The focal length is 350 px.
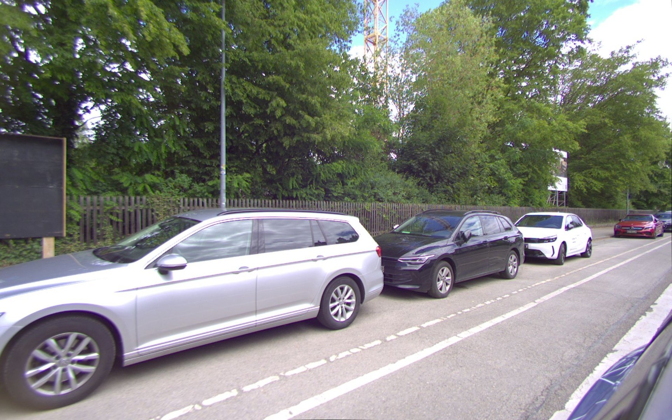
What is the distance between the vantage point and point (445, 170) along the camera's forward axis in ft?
50.2

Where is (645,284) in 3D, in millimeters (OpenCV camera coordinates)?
(6373, 1525, 7052)

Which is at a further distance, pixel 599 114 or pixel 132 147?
pixel 599 114

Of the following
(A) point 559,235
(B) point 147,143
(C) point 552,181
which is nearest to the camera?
(B) point 147,143

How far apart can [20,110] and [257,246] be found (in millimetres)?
6076

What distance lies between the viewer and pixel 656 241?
16425 millimetres

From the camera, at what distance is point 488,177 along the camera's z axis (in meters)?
18.1

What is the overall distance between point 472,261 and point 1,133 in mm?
8425

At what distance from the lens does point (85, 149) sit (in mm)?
7594

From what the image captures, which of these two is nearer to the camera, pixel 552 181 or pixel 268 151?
pixel 268 151

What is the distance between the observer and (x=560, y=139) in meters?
19.0

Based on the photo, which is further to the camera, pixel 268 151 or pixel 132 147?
pixel 268 151

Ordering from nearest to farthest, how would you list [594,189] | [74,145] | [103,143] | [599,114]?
[103,143], [74,145], [599,114], [594,189]

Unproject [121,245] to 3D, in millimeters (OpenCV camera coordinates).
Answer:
(-2159, 390, 3569)

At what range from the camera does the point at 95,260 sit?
3033 mm

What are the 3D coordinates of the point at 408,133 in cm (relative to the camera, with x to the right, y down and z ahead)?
(335, -302, 1504)

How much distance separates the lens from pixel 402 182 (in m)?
13.2

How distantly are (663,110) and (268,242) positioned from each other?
3504 cm

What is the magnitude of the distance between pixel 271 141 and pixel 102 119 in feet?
14.2

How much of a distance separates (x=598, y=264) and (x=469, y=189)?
6645mm

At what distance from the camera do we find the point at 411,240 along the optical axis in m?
6.13

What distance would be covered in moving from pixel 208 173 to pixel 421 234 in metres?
5.43

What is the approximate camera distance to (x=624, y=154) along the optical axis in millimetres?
28068
